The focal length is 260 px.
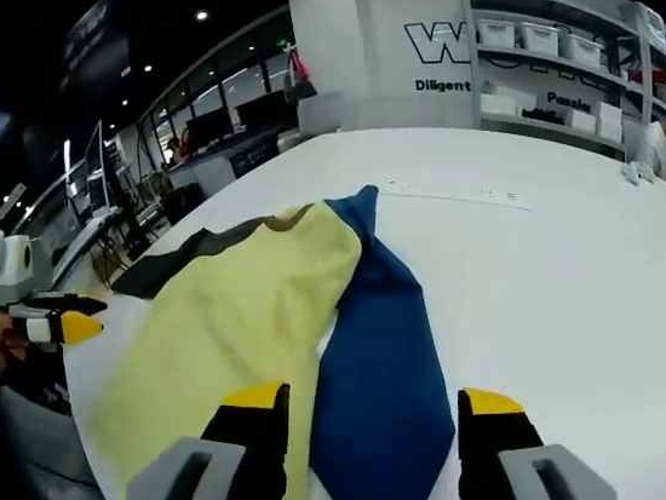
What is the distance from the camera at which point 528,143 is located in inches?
22.38

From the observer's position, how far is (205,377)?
0.605 feet

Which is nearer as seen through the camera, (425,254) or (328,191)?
(425,254)

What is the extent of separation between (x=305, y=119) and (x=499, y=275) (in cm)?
234.8

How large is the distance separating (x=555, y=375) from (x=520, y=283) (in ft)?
0.32

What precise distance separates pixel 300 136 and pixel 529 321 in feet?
7.95

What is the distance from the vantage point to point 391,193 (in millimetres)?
389

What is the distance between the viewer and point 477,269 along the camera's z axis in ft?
0.71

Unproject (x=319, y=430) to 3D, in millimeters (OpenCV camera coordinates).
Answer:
(-12, 110, 128)

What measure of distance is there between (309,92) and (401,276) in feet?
8.34

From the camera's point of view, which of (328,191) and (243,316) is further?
(328,191)

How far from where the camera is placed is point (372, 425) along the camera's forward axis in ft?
0.41

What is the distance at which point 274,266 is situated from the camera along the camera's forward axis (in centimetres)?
28.7

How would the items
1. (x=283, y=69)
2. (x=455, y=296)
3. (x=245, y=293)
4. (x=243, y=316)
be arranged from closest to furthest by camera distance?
(x=455, y=296), (x=243, y=316), (x=245, y=293), (x=283, y=69)

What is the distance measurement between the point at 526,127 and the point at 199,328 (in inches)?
100.33

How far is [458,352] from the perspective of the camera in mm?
156

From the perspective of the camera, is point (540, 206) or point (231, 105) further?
point (231, 105)

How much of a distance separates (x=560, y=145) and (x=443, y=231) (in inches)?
29.69

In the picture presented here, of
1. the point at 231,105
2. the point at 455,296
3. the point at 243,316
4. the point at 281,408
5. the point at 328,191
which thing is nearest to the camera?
the point at 281,408

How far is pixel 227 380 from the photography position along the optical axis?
178 millimetres

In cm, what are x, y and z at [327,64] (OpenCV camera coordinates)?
(-12.4, -180.1, 200.2)

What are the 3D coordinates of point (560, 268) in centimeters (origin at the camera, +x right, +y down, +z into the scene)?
(23.0, 1.3, 18.4)

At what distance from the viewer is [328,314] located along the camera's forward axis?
0.670 feet
